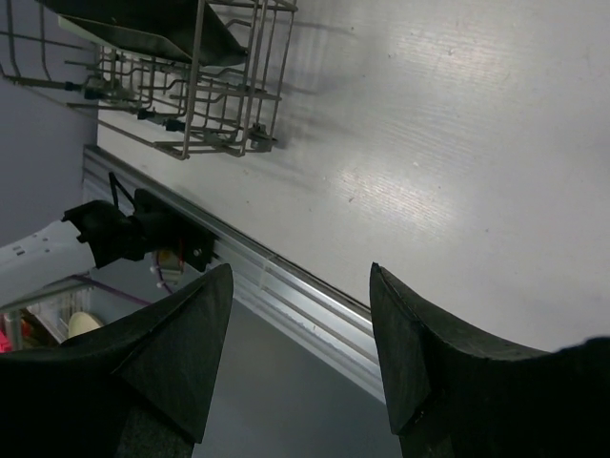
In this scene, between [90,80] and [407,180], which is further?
[90,80]

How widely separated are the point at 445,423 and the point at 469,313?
0.340m

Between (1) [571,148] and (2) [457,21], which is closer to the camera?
(1) [571,148]

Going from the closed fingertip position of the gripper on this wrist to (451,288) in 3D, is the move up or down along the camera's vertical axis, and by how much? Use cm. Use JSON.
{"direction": "down", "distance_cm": 4.4}

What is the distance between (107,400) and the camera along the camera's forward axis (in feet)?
0.197

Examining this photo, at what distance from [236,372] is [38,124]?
55.9 cm

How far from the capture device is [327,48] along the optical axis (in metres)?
0.412

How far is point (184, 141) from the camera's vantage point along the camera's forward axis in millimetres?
325

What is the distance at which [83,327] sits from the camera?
87.2 centimetres

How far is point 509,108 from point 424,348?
1.039 ft

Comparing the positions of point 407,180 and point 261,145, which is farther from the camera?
point 261,145

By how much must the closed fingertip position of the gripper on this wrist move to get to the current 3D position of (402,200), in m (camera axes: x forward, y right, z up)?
(0.243, 0.100, 0.046)

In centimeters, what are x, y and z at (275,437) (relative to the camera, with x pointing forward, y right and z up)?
(57.0, -5.6, -32.2)

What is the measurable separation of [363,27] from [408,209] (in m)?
0.194

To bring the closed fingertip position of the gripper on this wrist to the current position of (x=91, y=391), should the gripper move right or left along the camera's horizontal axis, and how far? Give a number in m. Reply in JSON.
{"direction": "left", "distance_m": 0.028}

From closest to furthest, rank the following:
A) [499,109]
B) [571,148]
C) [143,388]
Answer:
[143,388] < [571,148] < [499,109]

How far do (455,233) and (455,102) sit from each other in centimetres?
12.4

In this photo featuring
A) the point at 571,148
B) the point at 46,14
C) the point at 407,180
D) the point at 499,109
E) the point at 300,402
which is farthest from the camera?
the point at 46,14

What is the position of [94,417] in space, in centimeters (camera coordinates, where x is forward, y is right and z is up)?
(5.9, -3.5, -3.0)

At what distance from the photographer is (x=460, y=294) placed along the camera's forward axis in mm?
374

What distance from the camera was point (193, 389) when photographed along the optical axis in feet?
0.332

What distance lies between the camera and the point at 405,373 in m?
0.088

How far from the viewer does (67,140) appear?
0.712 meters

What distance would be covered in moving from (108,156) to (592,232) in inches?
29.57

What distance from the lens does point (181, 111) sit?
1.823ft

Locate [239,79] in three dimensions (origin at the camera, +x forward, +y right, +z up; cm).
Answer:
(48.4, -9.4, 19.2)

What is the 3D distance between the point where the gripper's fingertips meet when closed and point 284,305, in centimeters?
37.5
